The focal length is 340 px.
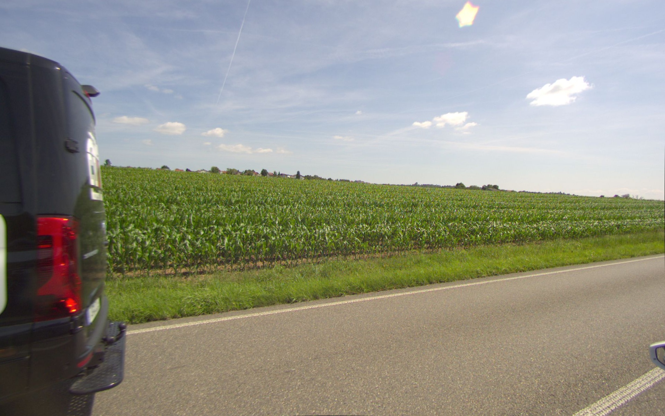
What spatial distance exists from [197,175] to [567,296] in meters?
6.65

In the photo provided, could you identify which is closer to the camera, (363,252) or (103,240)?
(103,240)

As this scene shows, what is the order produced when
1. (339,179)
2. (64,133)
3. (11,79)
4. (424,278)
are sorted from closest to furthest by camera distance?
(11,79), (64,133), (424,278), (339,179)

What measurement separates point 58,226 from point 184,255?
686 mm

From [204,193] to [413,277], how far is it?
572 centimetres

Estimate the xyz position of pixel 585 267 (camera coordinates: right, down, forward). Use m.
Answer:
(6.96, 1.51, 9.48)

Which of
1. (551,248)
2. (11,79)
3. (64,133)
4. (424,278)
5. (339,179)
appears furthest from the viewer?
(339,179)

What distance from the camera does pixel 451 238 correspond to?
508 inches

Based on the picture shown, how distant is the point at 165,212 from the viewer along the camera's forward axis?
2217 millimetres

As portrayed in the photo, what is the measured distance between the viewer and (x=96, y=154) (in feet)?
6.78

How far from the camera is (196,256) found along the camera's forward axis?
7.54 ft

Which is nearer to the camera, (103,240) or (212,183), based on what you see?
(103,240)

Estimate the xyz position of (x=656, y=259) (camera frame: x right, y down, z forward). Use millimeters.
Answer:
(10738, 1562, 11409)

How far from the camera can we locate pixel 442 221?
14536mm

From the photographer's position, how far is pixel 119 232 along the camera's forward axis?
2076 millimetres

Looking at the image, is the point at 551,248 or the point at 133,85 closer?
the point at 133,85

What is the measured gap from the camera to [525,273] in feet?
27.5

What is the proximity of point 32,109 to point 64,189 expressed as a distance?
0.44 metres

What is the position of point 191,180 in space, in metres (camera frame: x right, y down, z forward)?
(-0.97, -0.19, 2.30)

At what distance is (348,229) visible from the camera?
11.3 m

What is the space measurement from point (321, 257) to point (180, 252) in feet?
25.0

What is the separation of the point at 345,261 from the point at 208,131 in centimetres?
730

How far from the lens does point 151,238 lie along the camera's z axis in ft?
7.14
